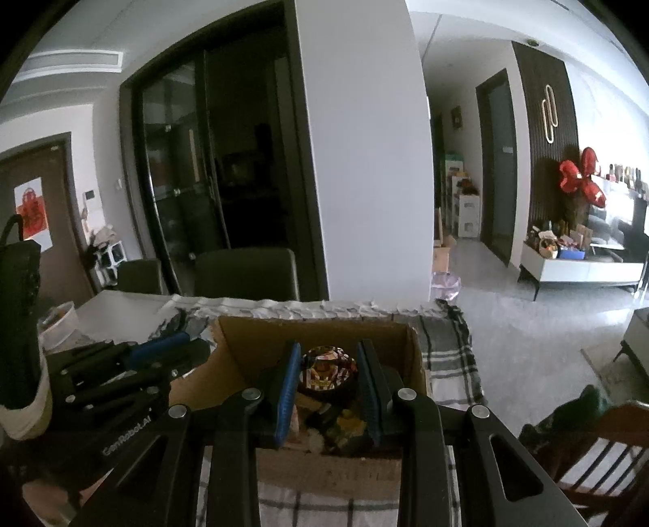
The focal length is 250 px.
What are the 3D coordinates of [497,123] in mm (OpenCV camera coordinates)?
(1955, -1813, 1981)

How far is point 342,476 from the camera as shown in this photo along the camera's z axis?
0.144 meters

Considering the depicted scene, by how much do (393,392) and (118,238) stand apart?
2.515 metres

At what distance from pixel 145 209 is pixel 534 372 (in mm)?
2978

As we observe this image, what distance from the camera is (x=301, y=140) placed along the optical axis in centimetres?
112.4

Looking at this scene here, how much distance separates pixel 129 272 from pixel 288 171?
1.019 metres

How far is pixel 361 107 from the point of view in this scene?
1000 mm

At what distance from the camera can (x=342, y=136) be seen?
1085mm

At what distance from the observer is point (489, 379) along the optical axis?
42.45 inches

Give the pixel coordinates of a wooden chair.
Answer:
(600, 446)

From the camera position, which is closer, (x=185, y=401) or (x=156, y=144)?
(x=185, y=401)

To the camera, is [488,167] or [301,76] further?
[488,167]

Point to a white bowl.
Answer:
(61, 324)

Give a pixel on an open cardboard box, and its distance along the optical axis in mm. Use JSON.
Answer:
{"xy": [259, 345], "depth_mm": 294}

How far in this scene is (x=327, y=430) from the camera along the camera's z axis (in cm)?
26.9

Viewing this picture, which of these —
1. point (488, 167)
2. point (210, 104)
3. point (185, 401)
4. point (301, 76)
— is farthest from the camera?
point (488, 167)

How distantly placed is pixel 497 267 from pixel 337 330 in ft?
8.565

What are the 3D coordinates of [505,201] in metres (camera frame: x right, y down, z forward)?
(1.981, -0.874, 2.191)

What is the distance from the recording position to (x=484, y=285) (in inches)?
76.15

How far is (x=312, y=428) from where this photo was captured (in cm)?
28.0
